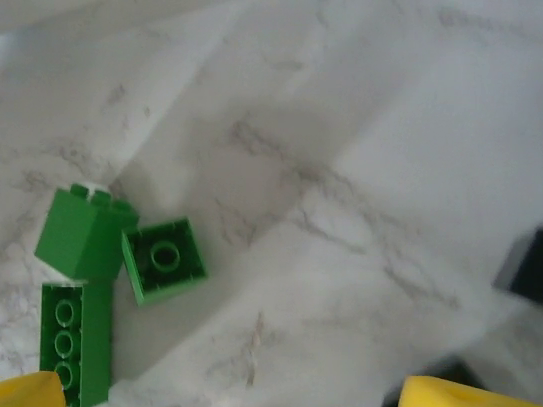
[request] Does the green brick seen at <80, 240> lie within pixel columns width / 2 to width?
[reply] no
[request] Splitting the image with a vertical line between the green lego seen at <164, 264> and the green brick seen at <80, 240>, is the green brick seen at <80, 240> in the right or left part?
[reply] left
